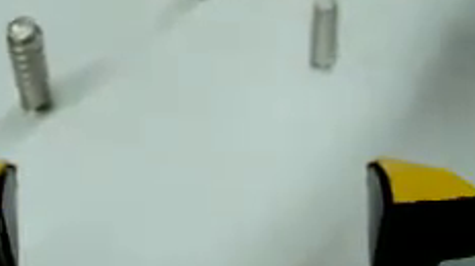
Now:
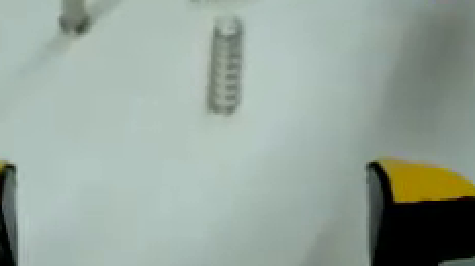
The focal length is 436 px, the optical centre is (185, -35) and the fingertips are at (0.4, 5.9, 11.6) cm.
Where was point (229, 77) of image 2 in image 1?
[328, 43]
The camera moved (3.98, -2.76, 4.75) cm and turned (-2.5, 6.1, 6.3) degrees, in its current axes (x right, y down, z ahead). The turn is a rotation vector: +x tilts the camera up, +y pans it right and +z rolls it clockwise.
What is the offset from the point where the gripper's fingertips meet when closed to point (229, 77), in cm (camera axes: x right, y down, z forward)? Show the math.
Same point in image 1: (328, 43)
Lens distortion: small
With the camera's turn undone = (328, 43) rotated by (2.5, -6.1, -6.3) degrees = (284, 8)
Disparity in y = 8 - 77 = -69 px
Pixels from centre = 8 - (-35) = 43 px
Depth = (focal length · move down - pixels from centre · move ahead) / disparity = (436 · (-2.76) - 43 · 4.75) / (-69) = (-1203.36 - 204.25) / (-69) = -1407.61 / (-69) = 20.4 cm
Right of the camera ≈ 2.1 cm
Down from the camera ≈ 5.4 cm
Offset = (right, down, depth) - fingertips = (2.1, 5.4, 20.4) - (0.4, 5.9, 11.6) = (1.7, -0.5, 8.8) cm
Between the fingers? no
